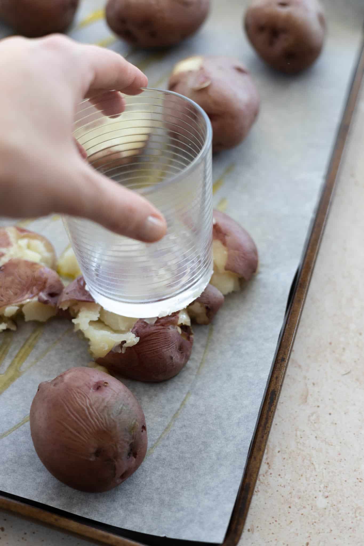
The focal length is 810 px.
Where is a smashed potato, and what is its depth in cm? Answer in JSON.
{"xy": [232, 254], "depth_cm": 44.5}
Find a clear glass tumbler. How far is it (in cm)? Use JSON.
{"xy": [165, 180], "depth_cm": 37.0}
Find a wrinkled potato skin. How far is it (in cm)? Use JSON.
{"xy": [88, 429], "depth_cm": 36.3}
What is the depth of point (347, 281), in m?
0.481
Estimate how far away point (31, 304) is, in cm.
43.2
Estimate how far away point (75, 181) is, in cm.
30.7
